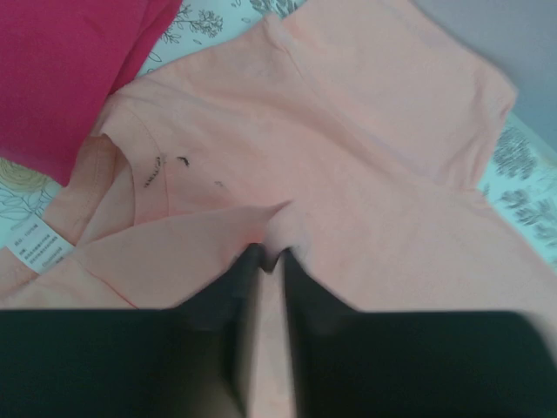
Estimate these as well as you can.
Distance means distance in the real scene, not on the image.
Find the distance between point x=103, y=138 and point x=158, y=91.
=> Looks like 48 mm.
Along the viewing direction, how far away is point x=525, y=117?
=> About 301 mm from the camera.
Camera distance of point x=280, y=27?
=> I'd say 241 mm.
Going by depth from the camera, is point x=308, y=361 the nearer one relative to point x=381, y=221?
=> yes
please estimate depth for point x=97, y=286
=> Estimated at 219 mm.
